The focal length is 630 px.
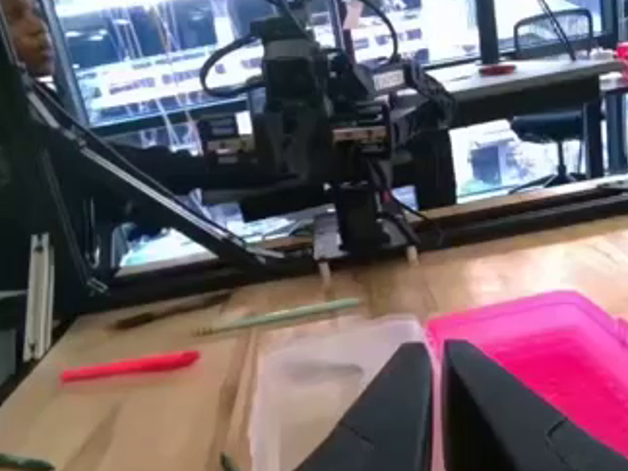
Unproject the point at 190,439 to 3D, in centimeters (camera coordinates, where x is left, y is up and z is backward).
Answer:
(9.0, -15.0, -47.0)

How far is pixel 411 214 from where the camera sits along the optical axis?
0.81 m

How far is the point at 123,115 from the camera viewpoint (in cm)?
306.4

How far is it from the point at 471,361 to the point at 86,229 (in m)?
0.77

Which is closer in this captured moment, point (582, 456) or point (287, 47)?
point (582, 456)

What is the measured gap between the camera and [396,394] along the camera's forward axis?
82 mm

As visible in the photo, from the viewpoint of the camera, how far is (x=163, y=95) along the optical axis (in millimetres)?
3032

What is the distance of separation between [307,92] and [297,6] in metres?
0.14

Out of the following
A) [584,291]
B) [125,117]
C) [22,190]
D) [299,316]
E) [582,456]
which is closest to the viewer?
[582,456]

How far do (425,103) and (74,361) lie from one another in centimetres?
54.8

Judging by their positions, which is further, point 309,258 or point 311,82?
point 309,258

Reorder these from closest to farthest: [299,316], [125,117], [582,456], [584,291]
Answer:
[582,456]
[584,291]
[299,316]
[125,117]

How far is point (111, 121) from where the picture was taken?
307.7cm

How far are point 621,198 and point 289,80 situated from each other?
1.412 ft

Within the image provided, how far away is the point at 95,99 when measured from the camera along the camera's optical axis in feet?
10.02

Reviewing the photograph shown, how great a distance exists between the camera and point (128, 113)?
306.2cm

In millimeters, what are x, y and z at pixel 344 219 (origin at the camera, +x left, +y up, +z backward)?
(-38, 18, -760)

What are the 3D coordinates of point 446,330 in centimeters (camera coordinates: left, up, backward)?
(-10.8, -7.7, -50.2)

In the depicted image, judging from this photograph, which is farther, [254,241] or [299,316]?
[254,241]

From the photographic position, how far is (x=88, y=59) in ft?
9.86

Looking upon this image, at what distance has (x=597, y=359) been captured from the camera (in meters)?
0.45

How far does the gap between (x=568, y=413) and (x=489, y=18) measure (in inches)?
52.67

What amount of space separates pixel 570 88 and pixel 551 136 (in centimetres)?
194.9
